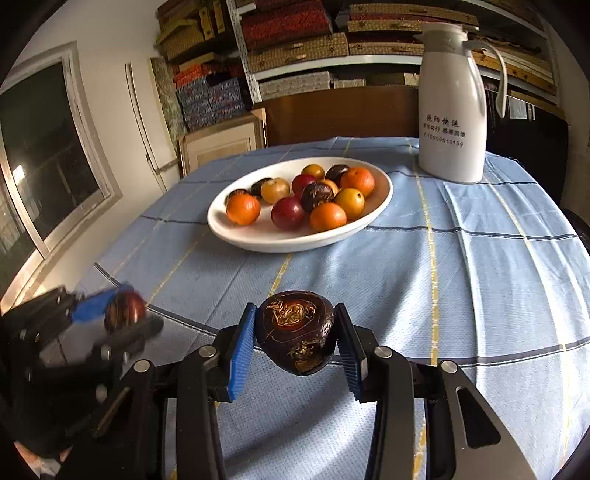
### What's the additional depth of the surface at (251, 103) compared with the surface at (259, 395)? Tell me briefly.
Estimated 995 mm.

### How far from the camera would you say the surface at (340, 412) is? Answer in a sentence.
The depth is 122 mm.

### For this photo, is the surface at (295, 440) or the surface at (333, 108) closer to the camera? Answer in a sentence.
The surface at (295, 440) sits closer.

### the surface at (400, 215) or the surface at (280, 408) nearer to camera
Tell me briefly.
The surface at (280, 408), it seems.

